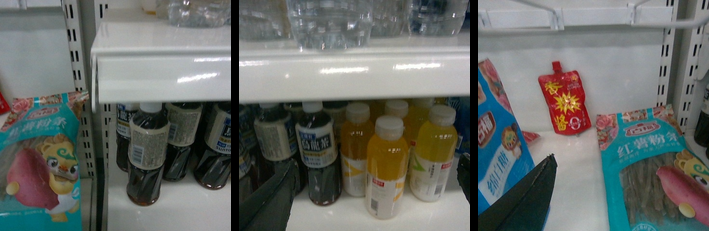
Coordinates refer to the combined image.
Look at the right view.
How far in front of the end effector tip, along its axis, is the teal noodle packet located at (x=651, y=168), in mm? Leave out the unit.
161
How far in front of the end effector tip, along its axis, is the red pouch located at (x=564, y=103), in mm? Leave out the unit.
336
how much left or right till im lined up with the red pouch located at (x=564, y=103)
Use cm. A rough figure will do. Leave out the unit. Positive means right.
-13
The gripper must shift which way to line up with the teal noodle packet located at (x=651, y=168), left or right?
right
